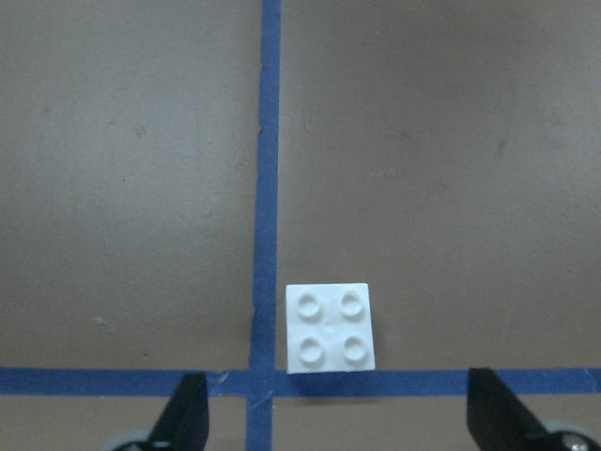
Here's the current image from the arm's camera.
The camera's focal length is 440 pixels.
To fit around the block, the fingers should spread 31 mm.
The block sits 163 mm from the camera.
